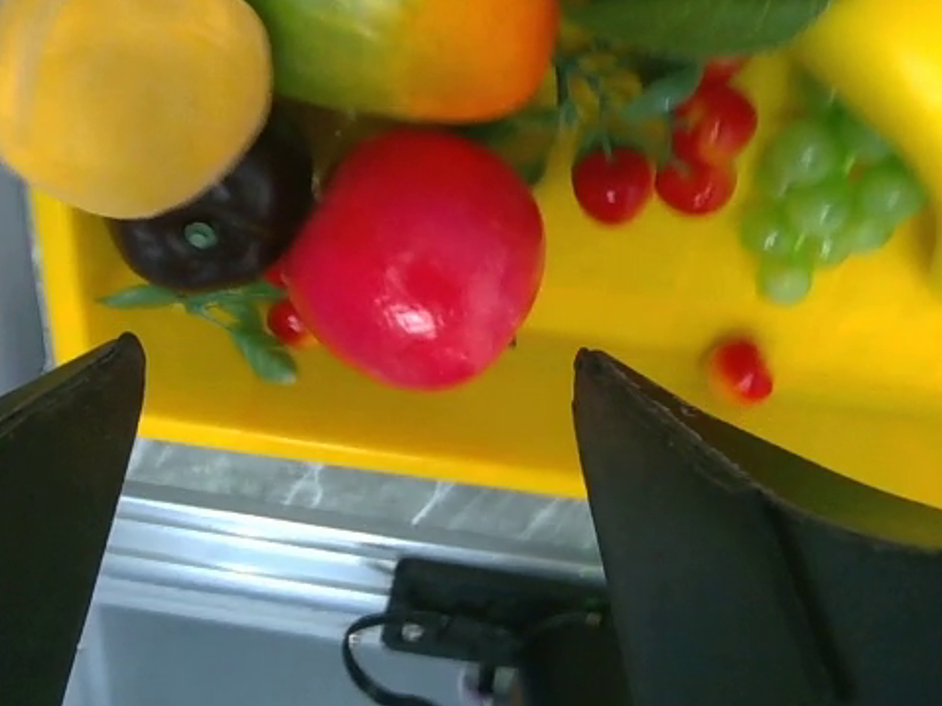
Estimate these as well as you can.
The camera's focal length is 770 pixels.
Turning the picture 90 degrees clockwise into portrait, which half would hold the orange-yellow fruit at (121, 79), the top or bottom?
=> top
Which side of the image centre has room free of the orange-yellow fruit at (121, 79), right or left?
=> right
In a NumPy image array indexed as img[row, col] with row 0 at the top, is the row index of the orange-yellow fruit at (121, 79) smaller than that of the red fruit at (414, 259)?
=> yes
